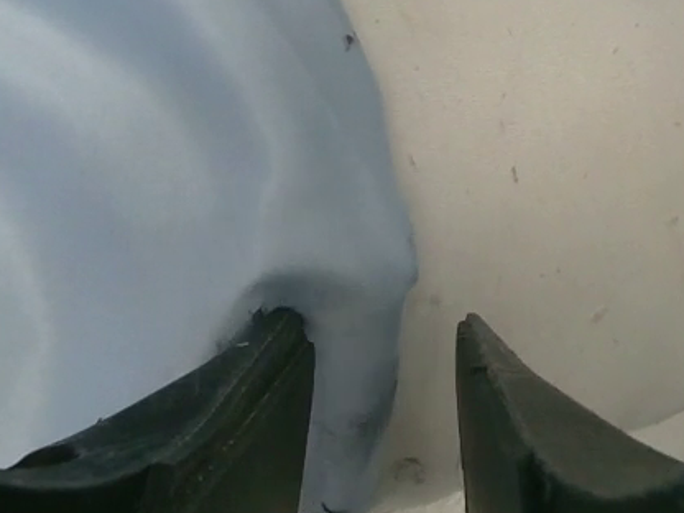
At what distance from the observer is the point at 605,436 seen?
0.263 ft

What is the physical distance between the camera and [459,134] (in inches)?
6.50

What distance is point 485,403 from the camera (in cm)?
9.7

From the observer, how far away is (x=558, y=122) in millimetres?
171

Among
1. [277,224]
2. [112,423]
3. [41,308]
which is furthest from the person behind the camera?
[41,308]

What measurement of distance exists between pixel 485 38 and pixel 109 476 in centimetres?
14.2

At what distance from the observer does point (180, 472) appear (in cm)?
7.1

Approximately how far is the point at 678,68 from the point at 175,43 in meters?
0.128

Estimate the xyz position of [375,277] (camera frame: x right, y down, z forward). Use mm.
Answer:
(7, 4, 151)

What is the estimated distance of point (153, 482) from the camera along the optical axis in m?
0.065

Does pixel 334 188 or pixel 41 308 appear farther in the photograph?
pixel 41 308

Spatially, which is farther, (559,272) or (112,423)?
(559,272)

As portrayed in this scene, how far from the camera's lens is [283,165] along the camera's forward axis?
0.148 m

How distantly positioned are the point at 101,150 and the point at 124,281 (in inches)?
1.19

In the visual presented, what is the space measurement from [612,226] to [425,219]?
51mm

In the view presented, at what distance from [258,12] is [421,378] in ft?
0.292

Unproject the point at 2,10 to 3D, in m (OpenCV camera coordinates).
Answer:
(-0.074, -0.054, 0.160)

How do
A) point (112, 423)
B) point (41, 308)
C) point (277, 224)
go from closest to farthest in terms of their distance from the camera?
point (112, 423) < point (277, 224) < point (41, 308)

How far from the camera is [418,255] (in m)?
0.160

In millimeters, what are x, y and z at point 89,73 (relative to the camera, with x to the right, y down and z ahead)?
(-54, -39, 156)

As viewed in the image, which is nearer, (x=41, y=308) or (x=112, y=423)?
(x=112, y=423)

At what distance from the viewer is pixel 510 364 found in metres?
0.108

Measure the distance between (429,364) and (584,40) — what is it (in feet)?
0.301
